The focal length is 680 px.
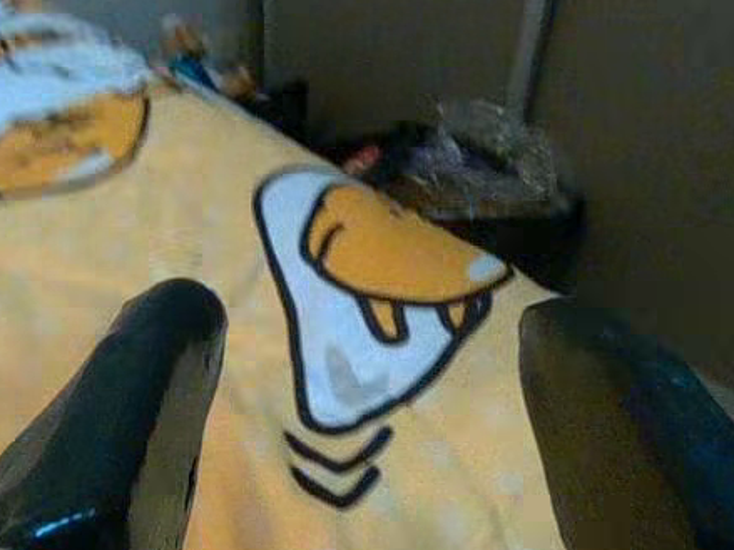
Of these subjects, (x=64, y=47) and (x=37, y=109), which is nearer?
(x=37, y=109)

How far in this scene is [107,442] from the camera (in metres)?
0.062

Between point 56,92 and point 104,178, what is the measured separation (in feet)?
0.406

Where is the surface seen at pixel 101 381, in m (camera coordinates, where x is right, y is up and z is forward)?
(-0.028, -0.011, 0.069)

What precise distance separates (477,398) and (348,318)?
0.193 ft

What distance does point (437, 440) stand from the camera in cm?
24.2

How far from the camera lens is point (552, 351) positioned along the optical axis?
96mm

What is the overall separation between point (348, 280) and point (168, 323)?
0.210 meters

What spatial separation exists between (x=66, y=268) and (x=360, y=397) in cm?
13.7

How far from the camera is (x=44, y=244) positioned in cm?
29.1

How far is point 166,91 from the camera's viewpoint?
42.9cm

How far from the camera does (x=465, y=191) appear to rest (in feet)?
3.056

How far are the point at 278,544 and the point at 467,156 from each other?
0.841 meters

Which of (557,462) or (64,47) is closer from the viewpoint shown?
(557,462)

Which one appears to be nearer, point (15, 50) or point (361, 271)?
point (361, 271)

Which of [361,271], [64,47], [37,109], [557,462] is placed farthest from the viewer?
[64,47]

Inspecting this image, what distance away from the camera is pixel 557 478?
9.6 cm

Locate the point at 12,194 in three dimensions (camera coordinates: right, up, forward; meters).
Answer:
(-0.175, 0.039, 0.321)

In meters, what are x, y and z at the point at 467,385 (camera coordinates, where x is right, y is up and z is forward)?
(0.037, -0.041, 0.261)

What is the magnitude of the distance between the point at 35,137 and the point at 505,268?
26.6 centimetres

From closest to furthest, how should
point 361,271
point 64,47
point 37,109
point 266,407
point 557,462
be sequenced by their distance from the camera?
point 557,462
point 266,407
point 361,271
point 37,109
point 64,47

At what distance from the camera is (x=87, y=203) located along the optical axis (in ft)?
1.044

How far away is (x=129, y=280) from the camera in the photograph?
0.277 m
